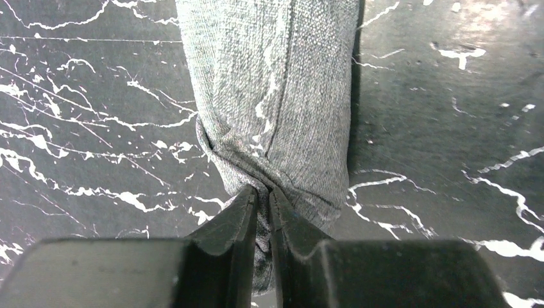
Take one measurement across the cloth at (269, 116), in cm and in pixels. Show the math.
Actual span ≈ 7.5 cm
Opposite edges: (198, 116), (349, 116)
Span in the image = 349 - 198 = 151 px
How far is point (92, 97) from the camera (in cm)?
21.0
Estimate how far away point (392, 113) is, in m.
0.14
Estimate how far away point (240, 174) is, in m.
0.14
